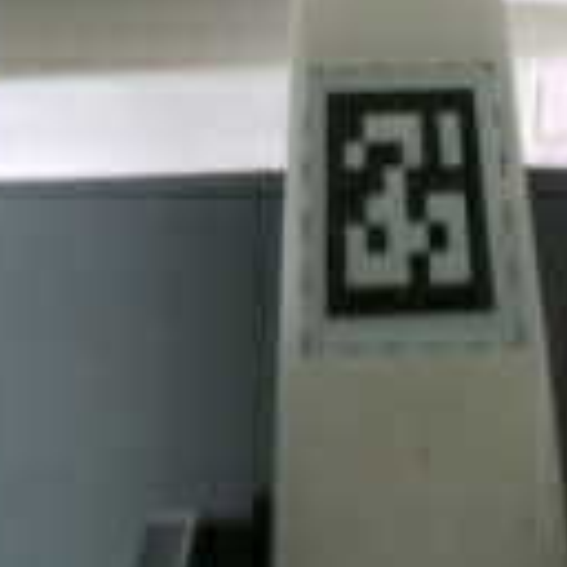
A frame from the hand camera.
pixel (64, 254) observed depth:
265 mm
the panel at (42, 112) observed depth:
188 mm
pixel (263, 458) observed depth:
310 mm
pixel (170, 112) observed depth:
181 mm
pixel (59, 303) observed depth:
279 mm
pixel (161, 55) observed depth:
177 mm
